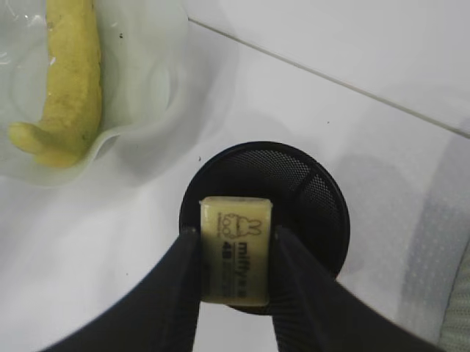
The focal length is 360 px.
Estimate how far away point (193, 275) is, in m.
0.099
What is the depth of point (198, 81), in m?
0.313
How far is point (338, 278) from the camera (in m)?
0.262
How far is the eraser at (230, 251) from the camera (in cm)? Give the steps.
True size ≈ 2.0 cm
Edge pixels: (202, 250), (268, 253)
Size in pixels = √((268 − 202)² + (253 − 250)²) = 66 px
Depth = focal length × true size / size in pixels = 360 × 2.0 / 66 = 10.9 cm
